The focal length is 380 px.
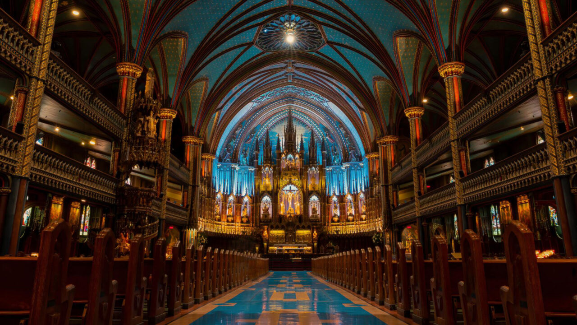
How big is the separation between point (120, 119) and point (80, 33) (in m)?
6.64

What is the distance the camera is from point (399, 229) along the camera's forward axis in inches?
1023

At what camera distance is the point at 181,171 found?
82.4ft

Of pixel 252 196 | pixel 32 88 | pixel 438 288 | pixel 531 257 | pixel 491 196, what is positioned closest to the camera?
pixel 531 257

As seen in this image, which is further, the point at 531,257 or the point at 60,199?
the point at 60,199

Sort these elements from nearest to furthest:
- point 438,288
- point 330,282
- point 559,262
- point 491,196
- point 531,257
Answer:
point 531,257 < point 559,262 < point 438,288 < point 491,196 < point 330,282

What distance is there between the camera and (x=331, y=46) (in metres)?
26.1

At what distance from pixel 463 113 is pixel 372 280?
30.2ft

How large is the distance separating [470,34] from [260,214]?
76.7ft

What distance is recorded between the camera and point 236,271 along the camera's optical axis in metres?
14.2

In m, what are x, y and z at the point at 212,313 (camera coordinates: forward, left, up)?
(7.19, 1.45, -2.88)

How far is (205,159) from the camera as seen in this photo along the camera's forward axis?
104 ft

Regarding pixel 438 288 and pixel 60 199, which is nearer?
pixel 438 288

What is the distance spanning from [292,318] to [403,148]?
93.0 ft

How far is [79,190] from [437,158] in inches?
625

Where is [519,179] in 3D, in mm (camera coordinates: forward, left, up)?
(11812, -7235, -544)

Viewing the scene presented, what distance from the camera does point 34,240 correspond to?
16156mm

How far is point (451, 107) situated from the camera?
16422 millimetres

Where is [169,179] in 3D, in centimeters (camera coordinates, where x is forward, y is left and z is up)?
(2600, 819, -117)

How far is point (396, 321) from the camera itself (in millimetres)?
6512

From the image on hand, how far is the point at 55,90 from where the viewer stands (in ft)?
37.6

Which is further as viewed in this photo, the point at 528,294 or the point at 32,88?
the point at 32,88

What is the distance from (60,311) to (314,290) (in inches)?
371
